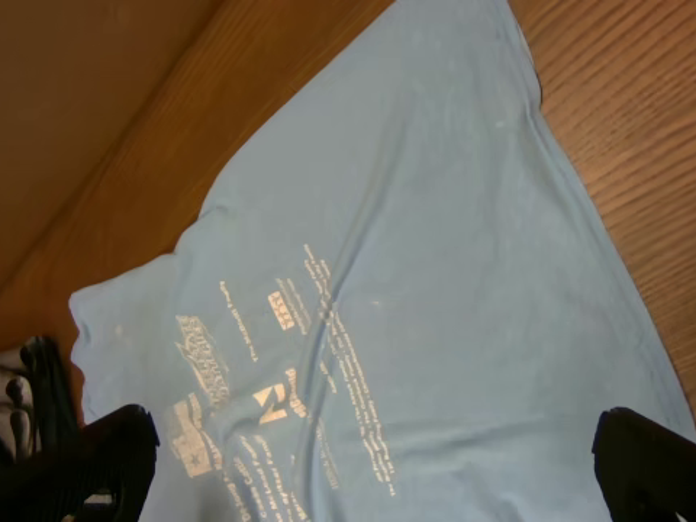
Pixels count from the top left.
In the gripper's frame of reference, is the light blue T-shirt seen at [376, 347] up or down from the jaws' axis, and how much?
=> 187 millimeters down.
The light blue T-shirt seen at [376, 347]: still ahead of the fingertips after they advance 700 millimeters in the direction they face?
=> No.
